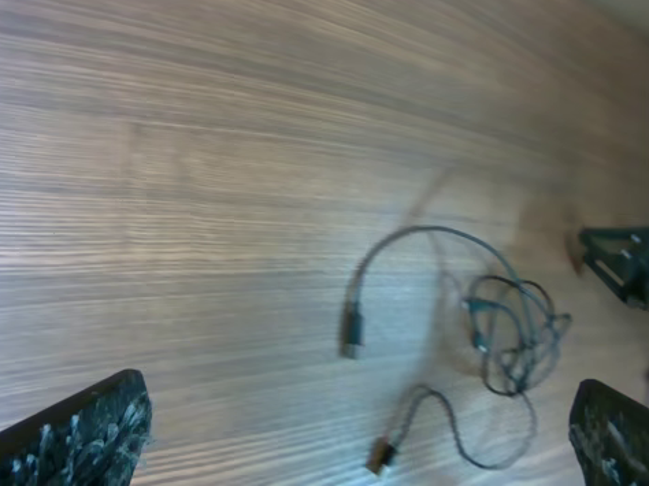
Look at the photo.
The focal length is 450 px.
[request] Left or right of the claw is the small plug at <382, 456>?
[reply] Right!
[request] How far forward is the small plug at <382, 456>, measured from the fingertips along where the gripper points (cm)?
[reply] I'd say 20.7 centimetres.
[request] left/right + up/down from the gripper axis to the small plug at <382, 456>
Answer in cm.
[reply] Move the gripper 1.5 centimetres to the right and 28.5 centimetres down.
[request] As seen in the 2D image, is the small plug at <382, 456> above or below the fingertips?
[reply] In the 2D image, the small plug at <382, 456> is below the fingertips.
